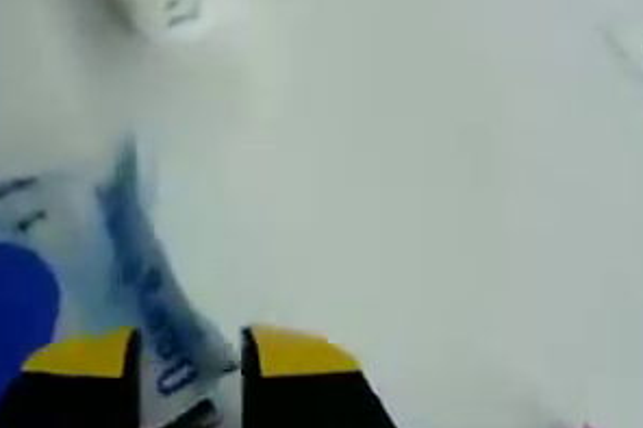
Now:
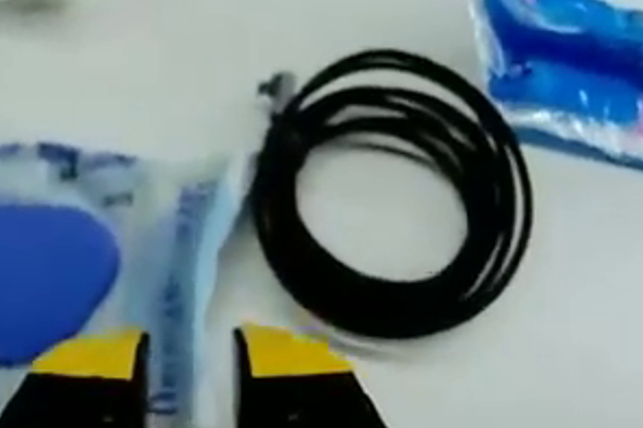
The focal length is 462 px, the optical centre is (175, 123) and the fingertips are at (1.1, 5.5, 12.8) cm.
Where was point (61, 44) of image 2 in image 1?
[108, 88]
